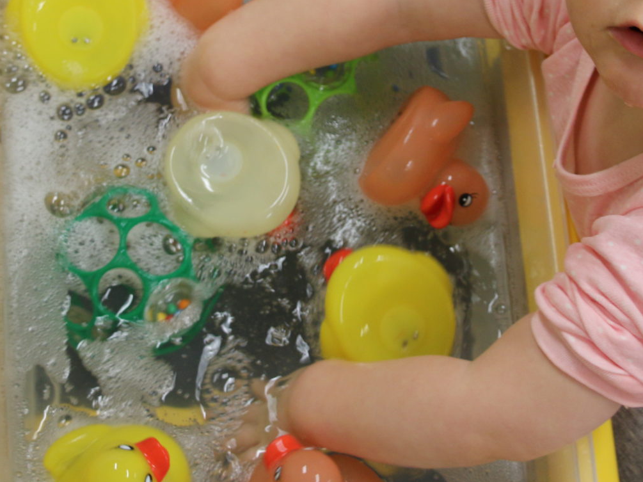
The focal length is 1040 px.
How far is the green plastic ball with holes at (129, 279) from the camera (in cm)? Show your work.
Opposite edges: (155, 194), (155, 354)
Actual size ≈ 10.2 cm
Size in pixels = 354 - 194 = 160 px
Depth = focal length · actual size / size in pixels = 1040 · 10.2 / 160 = 66.3 cm
